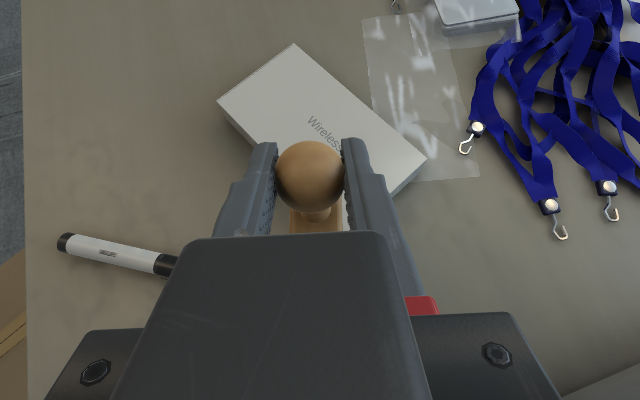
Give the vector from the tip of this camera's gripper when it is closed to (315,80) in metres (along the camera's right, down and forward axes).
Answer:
(0.001, -0.085, 0.136)

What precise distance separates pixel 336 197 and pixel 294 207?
1.8 centimetres

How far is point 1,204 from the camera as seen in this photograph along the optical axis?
1133mm

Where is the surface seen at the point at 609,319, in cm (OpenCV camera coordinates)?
(21.8, 9.0, 25.5)

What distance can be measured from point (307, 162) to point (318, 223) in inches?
2.41

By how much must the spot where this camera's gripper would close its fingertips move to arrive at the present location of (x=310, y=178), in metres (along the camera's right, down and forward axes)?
(0.001, 0.013, -0.032)

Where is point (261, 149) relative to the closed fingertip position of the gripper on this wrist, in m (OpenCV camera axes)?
(-0.022, -0.001, -0.013)

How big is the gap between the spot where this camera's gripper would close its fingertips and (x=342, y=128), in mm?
127

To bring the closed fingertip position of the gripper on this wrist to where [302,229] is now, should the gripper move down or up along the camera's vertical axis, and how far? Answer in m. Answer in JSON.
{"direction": "down", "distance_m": 0.038}

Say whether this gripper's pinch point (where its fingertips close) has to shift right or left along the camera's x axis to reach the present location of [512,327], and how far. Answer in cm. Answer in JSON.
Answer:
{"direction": "right", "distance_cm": 3.9}

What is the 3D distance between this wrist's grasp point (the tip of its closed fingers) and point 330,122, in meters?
0.13

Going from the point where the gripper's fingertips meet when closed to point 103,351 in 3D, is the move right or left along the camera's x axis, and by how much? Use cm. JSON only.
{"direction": "left", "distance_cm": 3.4}

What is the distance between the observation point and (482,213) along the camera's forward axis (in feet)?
0.94

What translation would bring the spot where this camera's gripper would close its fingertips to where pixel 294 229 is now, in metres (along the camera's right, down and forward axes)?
(-0.009, 0.038, 0.021)

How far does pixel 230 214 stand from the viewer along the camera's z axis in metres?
0.11

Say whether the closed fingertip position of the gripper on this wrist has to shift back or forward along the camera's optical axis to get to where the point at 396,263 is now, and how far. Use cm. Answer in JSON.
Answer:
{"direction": "back", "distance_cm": 7.8}

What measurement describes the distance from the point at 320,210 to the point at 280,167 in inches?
0.99

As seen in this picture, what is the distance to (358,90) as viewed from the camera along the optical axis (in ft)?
1.09

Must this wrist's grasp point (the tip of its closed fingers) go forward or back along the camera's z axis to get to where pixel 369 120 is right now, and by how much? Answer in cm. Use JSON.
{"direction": "forward", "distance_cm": 12.0}

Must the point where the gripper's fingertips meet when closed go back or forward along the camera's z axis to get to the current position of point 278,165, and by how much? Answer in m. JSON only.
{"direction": "back", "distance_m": 0.025}
